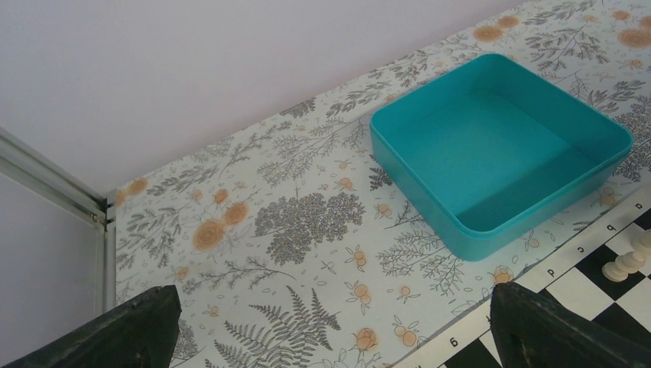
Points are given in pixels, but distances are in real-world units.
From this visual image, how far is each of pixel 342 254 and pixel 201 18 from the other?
31.6cm

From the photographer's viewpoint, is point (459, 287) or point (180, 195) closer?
point (459, 287)

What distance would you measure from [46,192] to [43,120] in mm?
93

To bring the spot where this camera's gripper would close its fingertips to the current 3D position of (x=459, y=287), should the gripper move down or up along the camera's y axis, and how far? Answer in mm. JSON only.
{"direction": "down", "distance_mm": 63}

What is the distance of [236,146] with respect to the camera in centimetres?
47.9

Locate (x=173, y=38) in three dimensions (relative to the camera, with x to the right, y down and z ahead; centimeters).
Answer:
(-18.1, -17.0, 38.9)

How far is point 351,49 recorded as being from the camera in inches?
19.34

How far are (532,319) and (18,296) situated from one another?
17.51 inches

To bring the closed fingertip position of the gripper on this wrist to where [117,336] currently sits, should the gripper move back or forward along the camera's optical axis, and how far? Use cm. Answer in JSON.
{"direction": "back", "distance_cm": 2.5}

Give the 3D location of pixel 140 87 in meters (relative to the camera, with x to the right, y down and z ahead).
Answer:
(-0.233, -0.119, 0.413)

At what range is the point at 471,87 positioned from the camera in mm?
427

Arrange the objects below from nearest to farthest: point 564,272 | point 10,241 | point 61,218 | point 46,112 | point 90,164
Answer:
point 564,272
point 10,241
point 46,112
point 61,218
point 90,164

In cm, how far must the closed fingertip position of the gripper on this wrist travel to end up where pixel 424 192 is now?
24.4

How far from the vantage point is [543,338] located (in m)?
0.071

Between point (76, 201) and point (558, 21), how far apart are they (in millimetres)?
740

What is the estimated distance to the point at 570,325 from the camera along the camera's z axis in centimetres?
6.5

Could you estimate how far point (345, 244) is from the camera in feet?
1.173

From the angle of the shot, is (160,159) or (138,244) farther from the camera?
(160,159)

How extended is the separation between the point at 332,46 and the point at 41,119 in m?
0.379

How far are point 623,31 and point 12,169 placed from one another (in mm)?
796

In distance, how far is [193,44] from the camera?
402 millimetres

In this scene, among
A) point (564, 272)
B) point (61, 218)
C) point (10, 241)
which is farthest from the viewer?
point (61, 218)

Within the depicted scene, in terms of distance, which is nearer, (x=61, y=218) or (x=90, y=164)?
(x=61, y=218)

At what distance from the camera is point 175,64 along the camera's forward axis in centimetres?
41.0

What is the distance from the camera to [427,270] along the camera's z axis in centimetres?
32.4

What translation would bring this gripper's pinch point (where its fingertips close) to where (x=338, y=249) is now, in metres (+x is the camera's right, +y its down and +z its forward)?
(0.010, 0.037, 0.261)

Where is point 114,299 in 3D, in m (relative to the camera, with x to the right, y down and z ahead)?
(-0.250, 0.137, 0.388)
